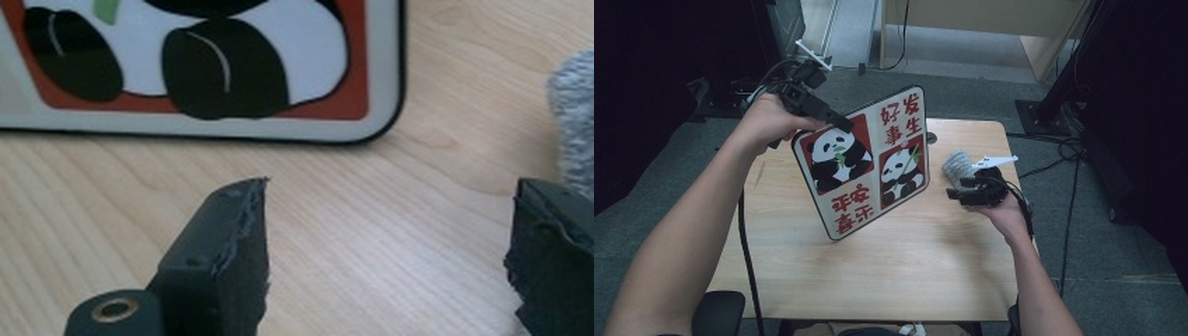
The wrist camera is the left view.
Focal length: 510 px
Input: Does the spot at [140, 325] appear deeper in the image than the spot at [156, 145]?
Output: no
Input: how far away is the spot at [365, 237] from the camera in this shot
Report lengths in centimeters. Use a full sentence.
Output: Measured from the camera, the spot at [365, 237] is 18.8 centimeters away.
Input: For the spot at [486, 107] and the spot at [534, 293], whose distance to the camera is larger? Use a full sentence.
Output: Comparing how far the spot at [486, 107] and the spot at [534, 293] are from the camera, the farther is the spot at [486, 107].
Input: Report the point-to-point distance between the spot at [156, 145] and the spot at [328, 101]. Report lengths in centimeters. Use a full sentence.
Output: distance from the spot at [156, 145] to the spot at [328, 101] is roughly 8.3 centimeters
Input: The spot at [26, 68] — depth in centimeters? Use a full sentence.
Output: The spot at [26, 68] is at a depth of 22.0 centimeters.
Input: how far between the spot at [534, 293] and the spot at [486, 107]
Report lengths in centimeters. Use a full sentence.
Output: The direct distance between the spot at [534, 293] and the spot at [486, 107] works out to 13.7 centimeters.
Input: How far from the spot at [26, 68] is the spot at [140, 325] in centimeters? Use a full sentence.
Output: The distance from the spot at [140, 325] to the spot at [26, 68] is 18.9 centimeters.
